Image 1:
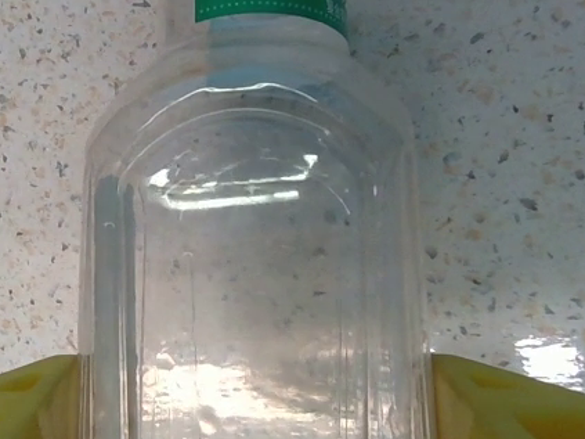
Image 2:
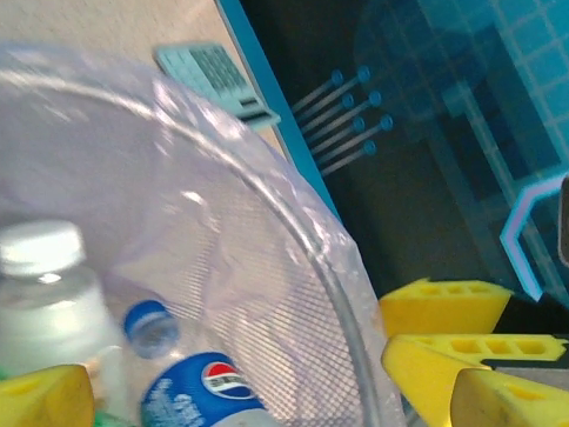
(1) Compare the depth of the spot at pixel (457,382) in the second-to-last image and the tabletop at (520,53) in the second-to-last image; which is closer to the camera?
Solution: The spot at pixel (457,382) in the second-to-last image is nearer the lens.
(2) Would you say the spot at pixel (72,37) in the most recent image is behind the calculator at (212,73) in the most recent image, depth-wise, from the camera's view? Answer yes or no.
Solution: No.
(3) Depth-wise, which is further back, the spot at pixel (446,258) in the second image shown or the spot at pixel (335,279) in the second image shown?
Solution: the spot at pixel (446,258) in the second image shown
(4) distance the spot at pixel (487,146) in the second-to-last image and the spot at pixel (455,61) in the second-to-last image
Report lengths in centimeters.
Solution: It's about 2 cm.
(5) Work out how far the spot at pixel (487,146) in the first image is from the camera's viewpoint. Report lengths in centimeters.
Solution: The spot at pixel (487,146) in the first image sits about 14 cm away.
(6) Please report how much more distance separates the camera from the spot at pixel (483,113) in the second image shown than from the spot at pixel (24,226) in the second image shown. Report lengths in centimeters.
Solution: By about 32 cm.
